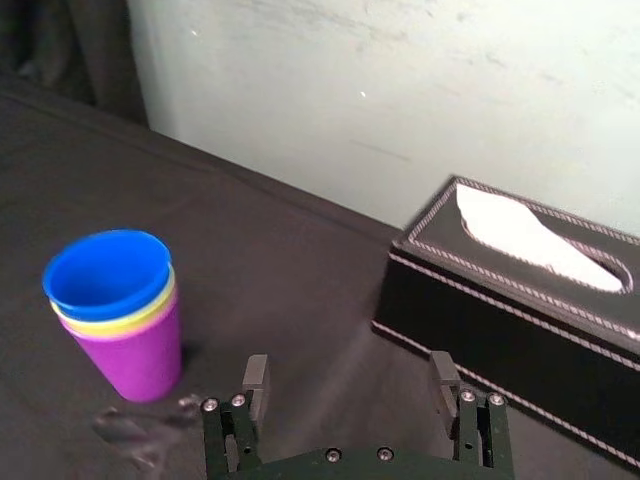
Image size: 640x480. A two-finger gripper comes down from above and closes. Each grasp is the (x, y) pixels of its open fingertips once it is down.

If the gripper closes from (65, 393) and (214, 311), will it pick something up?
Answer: No

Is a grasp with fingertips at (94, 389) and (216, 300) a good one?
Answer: No

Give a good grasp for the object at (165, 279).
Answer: [[39, 330], [191, 276]]

